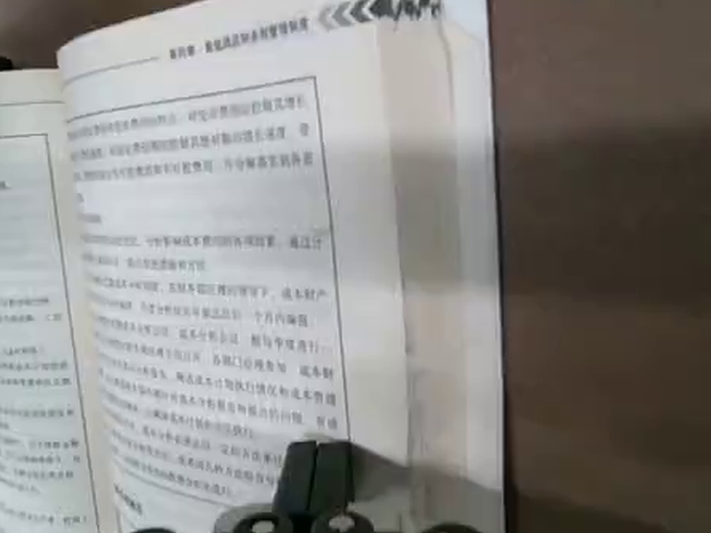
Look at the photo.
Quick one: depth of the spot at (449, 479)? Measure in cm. 14.1
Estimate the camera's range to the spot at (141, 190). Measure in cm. 17.8
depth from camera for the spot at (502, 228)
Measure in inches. 4.9
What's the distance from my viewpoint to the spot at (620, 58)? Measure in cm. 10.3
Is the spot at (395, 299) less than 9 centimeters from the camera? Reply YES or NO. NO.
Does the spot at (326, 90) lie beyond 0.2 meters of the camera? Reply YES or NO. NO.
